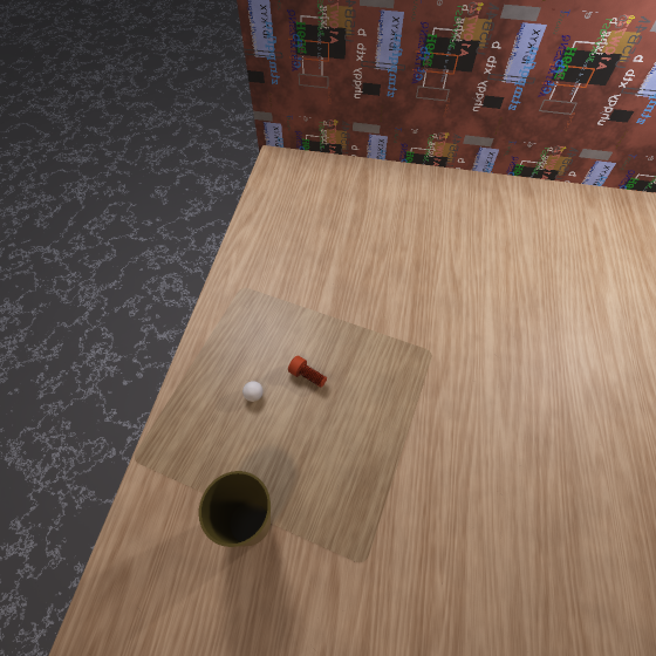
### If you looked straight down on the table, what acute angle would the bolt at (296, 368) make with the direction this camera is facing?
About 57 degrees

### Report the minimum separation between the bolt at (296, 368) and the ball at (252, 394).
About 0.048 m

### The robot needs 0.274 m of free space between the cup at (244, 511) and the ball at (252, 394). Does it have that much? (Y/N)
N

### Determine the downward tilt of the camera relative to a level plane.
About 58 degrees

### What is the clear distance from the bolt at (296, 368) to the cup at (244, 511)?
About 0.184 m

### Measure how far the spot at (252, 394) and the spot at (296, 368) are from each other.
About 0.079 m

